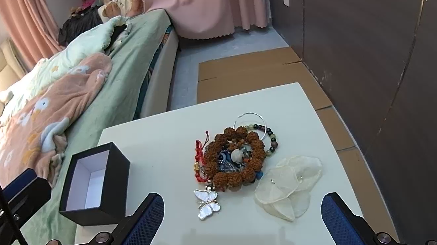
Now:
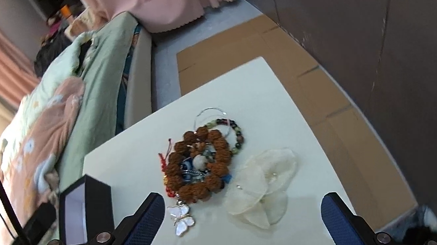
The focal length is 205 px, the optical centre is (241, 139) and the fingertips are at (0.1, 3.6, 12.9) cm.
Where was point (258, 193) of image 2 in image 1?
[289, 188]
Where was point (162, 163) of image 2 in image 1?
[197, 150]
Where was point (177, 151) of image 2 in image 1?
[217, 141]
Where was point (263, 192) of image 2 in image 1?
[294, 189]
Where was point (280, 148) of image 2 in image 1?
[310, 156]
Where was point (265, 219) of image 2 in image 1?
[292, 212]
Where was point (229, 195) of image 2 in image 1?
[261, 188]
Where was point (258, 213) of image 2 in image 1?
[286, 206]
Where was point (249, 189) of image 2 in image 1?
[281, 184]
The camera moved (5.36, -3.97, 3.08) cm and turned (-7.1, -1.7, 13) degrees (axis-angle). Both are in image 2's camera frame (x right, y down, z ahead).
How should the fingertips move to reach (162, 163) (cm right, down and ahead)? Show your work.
In image 1: (197, 150)
Lens distortion: too large to triangulate
Depth by eye ~ 25.7 cm
Right of the camera ~ -10.5 cm
Down from the camera ~ 3.3 cm
Offset = (right, down, depth) - fingertips = (-10.5, 3.3, 25.7) - (0.1, 3.6, 12.9) = (-10.6, -0.3, 12.8) cm
Would closing now pinch that exact spot? no
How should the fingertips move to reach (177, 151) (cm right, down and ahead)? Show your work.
In image 1: (217, 141)
Lens distortion: too large to triangulate
Depth by eye ~ 24.3 cm
Right of the camera ~ -7.9 cm
Down from the camera ~ 1.6 cm
Offset = (right, down, depth) - fingertips = (-7.9, 1.6, 24.3) - (0.1, 3.6, 12.9) = (-8.0, -2.0, 11.4) cm
Would closing now pinch that exact spot? no
